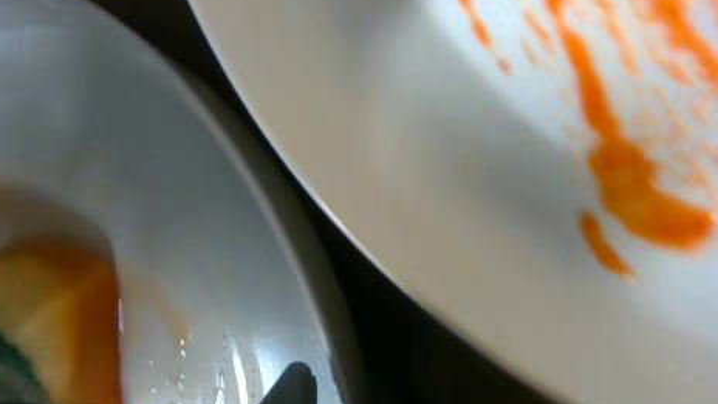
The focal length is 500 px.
> When the sponge is dragged toward the photo's centre, which side of it leads, left or right?
right
> Looking at this photo's reflection in a mirror, which side of the picture is the sponge on, left or right?
right
